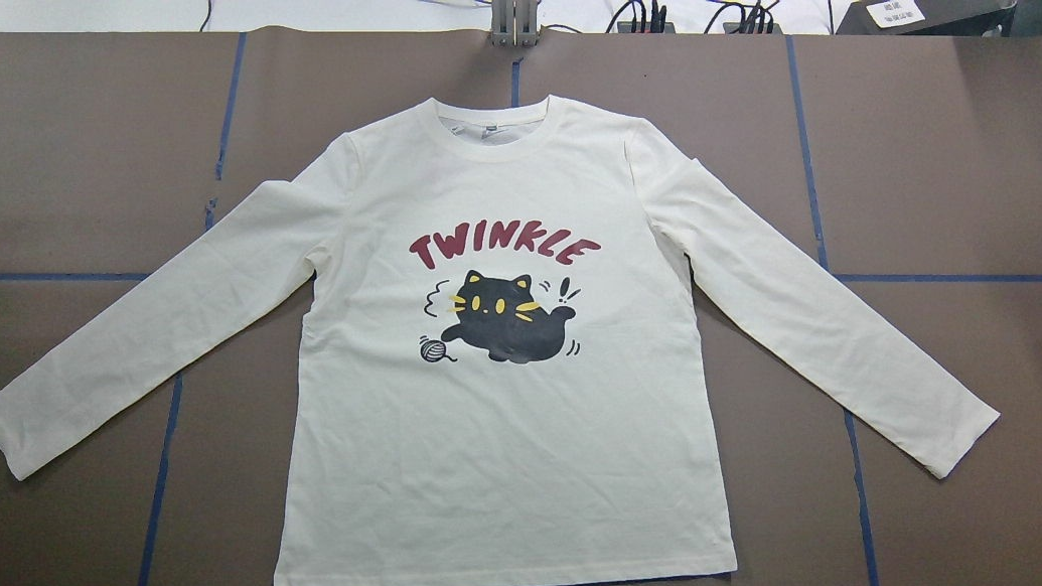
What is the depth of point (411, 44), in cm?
103.3
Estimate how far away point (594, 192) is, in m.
0.94
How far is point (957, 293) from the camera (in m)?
0.90
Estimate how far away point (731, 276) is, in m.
0.90
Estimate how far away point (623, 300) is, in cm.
88.4
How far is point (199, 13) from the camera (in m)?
1.19
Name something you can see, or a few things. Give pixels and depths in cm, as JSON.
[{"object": "black power adapter brick", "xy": [964, 17], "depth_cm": 112.3}, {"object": "aluminium frame post", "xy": [514, 23], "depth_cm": 99.3}]
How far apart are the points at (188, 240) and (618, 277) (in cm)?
55.5
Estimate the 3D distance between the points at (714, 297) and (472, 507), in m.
0.39
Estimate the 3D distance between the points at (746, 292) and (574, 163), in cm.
28.7
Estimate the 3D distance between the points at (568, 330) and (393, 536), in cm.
31.6
